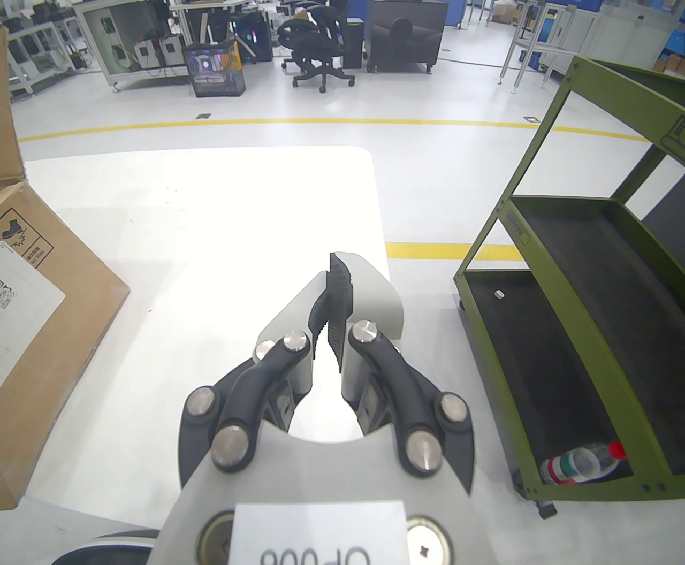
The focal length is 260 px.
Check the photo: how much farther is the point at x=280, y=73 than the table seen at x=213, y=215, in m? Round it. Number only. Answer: 2.4
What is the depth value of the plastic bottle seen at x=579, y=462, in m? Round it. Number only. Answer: 0.5
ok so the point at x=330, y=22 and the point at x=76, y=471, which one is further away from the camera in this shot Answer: point at x=330, y=22
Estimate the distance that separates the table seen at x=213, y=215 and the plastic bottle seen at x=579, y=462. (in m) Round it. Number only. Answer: 0.9
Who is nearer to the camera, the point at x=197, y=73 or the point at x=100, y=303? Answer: point at x=100, y=303
